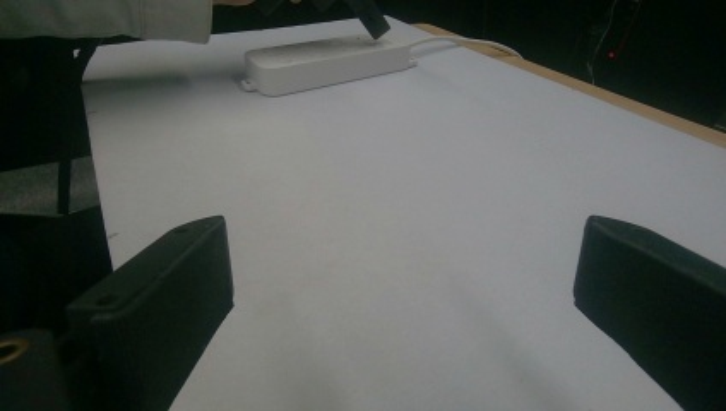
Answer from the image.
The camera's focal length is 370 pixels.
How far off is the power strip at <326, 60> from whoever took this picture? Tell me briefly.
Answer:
That's 41.5 cm.
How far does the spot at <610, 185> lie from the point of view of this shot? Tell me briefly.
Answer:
Its depth is about 30.4 cm.
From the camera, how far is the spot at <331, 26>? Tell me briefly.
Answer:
Around 63.8 cm.
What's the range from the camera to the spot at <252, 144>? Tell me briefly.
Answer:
The depth is 32.4 cm.
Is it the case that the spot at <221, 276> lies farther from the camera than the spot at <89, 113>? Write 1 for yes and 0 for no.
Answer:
0
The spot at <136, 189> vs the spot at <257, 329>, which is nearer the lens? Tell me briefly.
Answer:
The spot at <257, 329>, by the look of it.
